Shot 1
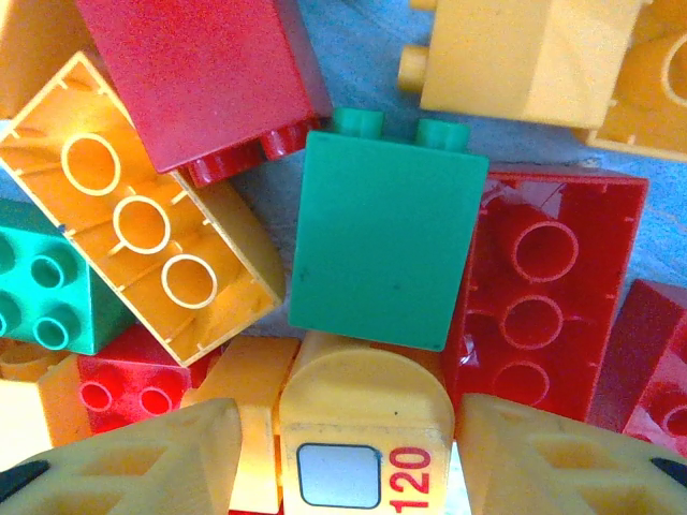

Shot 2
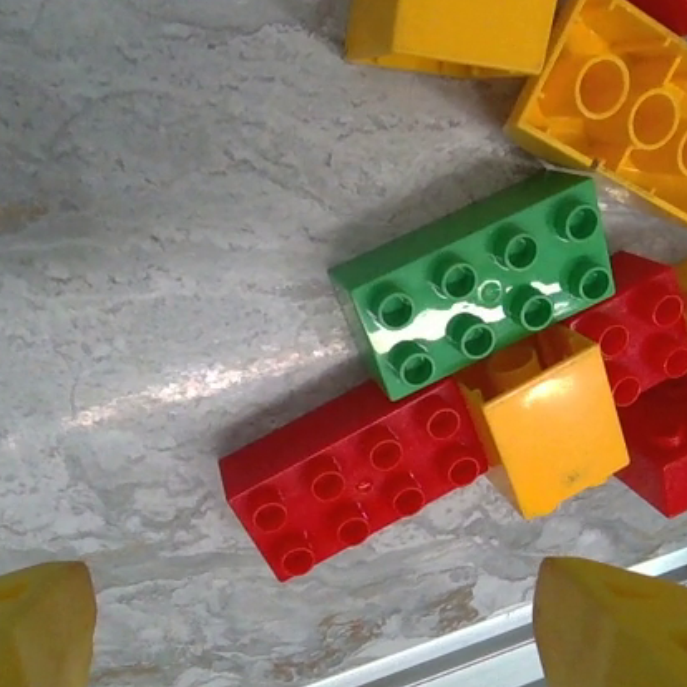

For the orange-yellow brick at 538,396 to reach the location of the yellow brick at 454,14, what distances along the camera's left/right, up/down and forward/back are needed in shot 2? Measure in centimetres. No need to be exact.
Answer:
3 cm left, 7 cm up and 4 cm back
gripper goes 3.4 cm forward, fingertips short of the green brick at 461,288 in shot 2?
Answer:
Yes
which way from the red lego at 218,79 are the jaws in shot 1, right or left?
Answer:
Right
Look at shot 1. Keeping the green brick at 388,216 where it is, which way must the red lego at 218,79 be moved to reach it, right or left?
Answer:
Right
